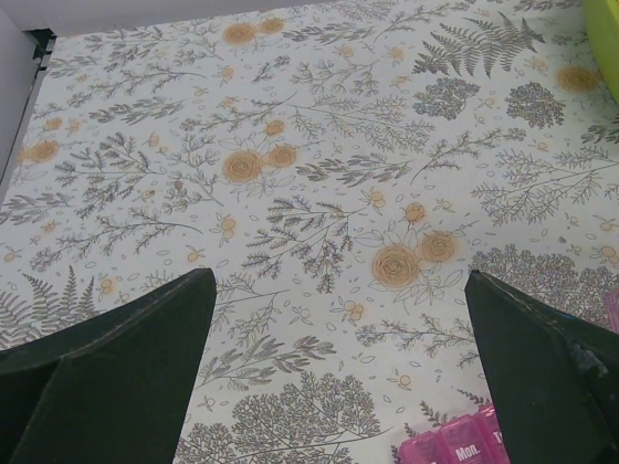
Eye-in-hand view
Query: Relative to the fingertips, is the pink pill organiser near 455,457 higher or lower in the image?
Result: Lower.
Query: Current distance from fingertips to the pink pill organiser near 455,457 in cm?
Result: Around 20 cm.
